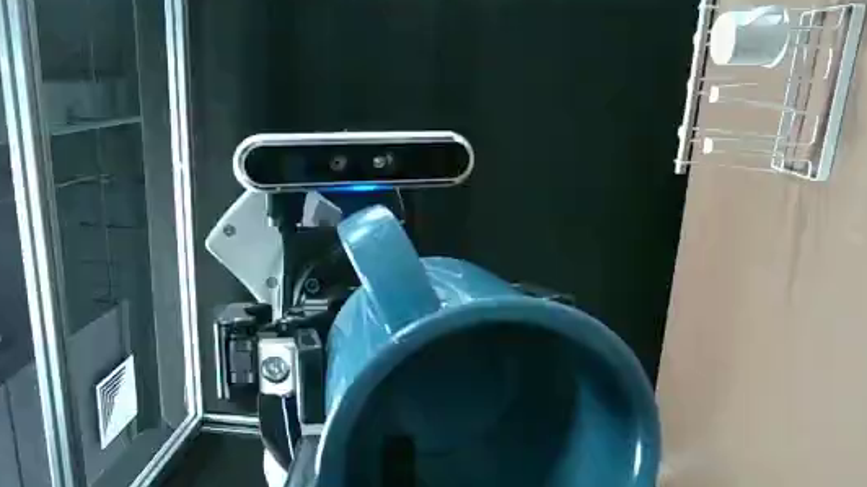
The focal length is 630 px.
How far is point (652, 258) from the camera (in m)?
1.406
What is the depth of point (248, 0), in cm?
137.1
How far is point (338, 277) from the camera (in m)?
0.309
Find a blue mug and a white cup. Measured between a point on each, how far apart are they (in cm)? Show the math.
Blue mug: pixel (520, 401), depth: about 19.1 cm
White cup: pixel (748, 36), depth: about 86.1 cm
Gap in the image plane: about 55.8 cm
Depth gap = 86.1 - 19.1 = 67.0 cm
Total distance = sqrt(gap in the image plane^2 + depth gap^2) = sqrt(55.8^2 + 67.0^2) = 87.2 cm
